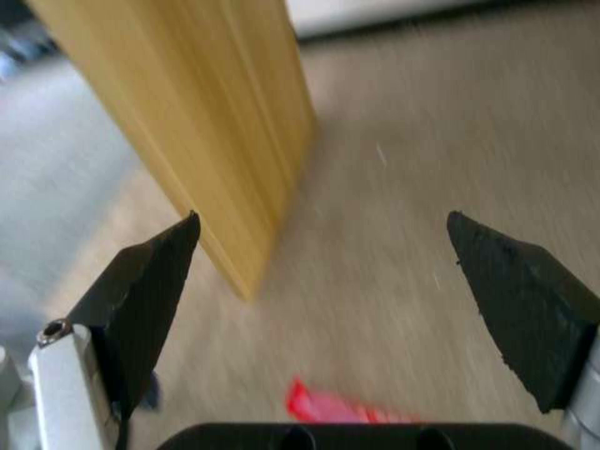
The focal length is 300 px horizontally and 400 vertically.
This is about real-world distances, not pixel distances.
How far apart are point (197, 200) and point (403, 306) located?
320mm

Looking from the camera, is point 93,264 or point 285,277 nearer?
point 285,277

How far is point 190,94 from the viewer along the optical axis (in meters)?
0.385

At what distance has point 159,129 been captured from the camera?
351 mm

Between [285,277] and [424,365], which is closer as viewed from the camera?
[424,365]

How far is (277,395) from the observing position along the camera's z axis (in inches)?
17.59

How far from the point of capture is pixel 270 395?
1.476 ft

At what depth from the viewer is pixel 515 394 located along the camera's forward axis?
1.161ft

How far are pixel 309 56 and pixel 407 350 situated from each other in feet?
2.379

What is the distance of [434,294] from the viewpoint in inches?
17.78

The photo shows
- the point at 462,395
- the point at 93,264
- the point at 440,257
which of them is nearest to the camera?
the point at 462,395

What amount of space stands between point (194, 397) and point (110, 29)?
1.323ft

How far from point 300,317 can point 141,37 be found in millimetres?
365

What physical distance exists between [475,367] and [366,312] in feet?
0.504

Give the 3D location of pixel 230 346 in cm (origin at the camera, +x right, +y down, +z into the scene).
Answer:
(-12.2, 15.7, 51.9)

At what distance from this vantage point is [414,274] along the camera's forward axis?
48.0 cm

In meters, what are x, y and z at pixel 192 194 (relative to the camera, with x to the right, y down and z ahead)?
(-0.144, -0.030, 0.400)

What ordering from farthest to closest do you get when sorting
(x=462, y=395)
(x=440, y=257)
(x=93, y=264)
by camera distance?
(x=93, y=264) → (x=440, y=257) → (x=462, y=395)

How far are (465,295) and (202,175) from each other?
39.1cm

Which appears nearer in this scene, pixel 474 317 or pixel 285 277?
pixel 474 317

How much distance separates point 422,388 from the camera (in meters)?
0.390

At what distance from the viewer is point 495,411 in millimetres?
351

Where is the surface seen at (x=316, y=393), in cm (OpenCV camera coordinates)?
(2.1, 17.9, 42.9)
